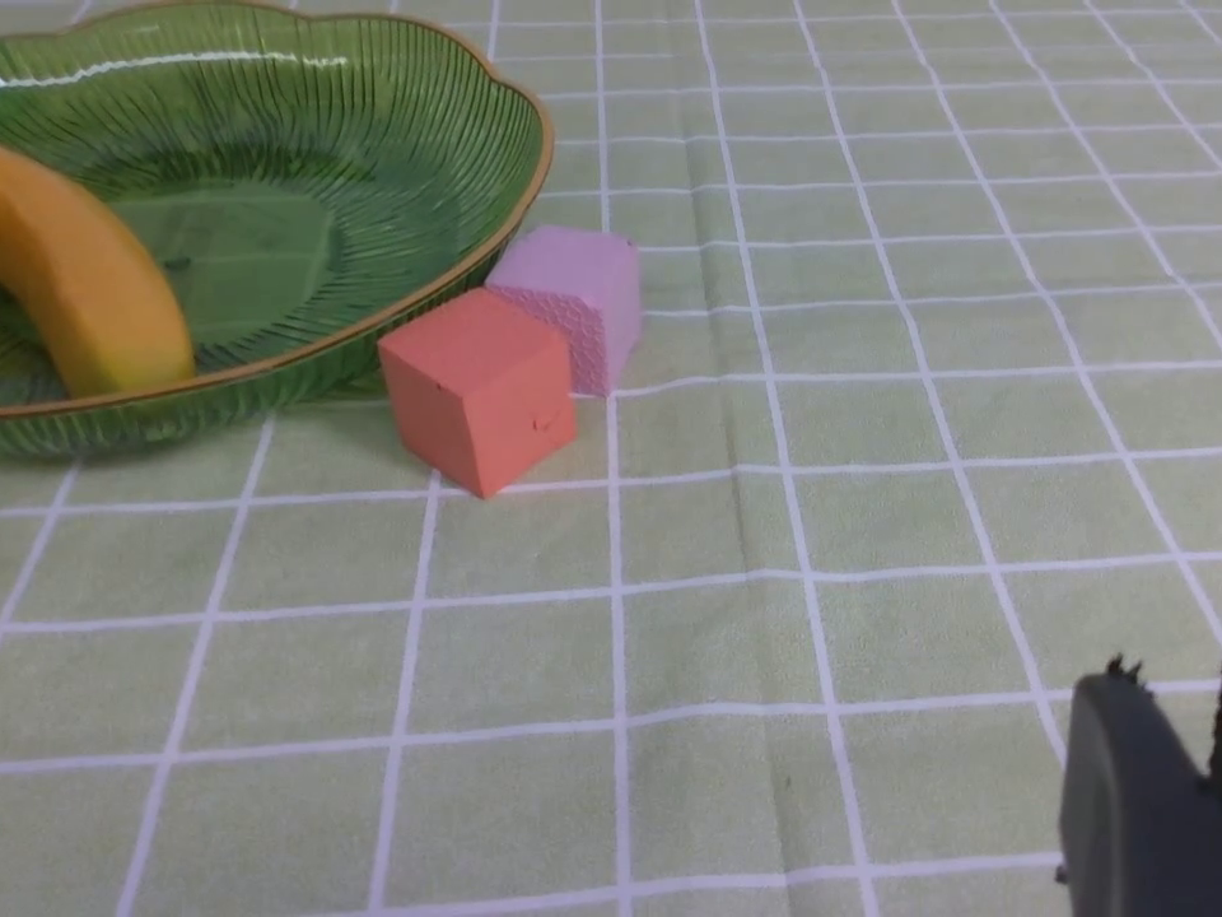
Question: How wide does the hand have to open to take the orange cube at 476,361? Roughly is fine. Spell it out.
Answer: Two inches

